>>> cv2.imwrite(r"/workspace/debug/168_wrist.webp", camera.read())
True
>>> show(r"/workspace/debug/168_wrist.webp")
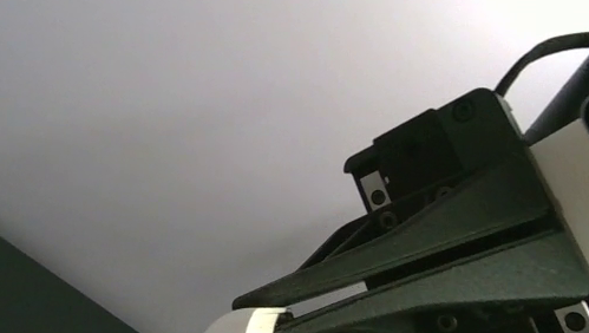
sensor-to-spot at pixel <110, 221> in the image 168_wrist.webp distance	72 centimetres
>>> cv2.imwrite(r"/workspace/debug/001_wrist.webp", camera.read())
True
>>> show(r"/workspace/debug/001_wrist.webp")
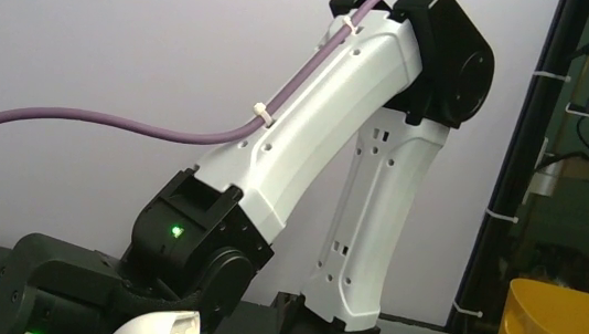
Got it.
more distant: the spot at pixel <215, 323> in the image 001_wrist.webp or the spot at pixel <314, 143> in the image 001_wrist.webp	the spot at pixel <314, 143> in the image 001_wrist.webp
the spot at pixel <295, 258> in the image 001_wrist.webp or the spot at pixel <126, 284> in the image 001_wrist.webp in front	the spot at pixel <126, 284> in the image 001_wrist.webp
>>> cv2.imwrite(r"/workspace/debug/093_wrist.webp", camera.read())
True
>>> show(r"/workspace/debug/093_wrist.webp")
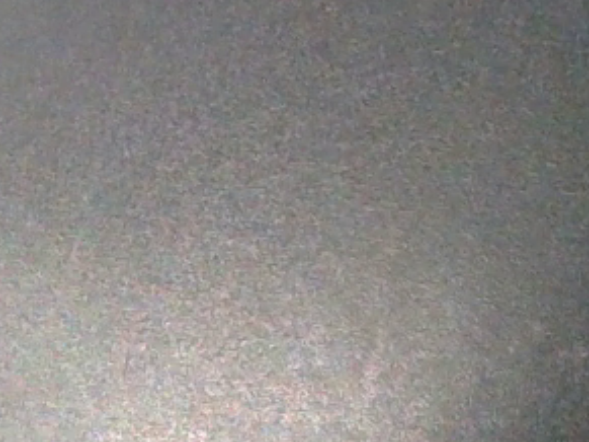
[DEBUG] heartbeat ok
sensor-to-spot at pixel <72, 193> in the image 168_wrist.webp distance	71 centimetres
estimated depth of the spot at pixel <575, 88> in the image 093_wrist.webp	10 centimetres
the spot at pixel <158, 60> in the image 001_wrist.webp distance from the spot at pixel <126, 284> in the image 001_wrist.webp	50 centimetres
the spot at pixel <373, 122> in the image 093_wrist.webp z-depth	11 centimetres
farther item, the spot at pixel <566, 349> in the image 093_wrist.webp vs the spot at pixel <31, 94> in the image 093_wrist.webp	the spot at pixel <31, 94> in the image 093_wrist.webp
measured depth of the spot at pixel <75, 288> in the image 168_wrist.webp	71 centimetres
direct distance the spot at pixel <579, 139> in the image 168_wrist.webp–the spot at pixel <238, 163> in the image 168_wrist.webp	57 centimetres
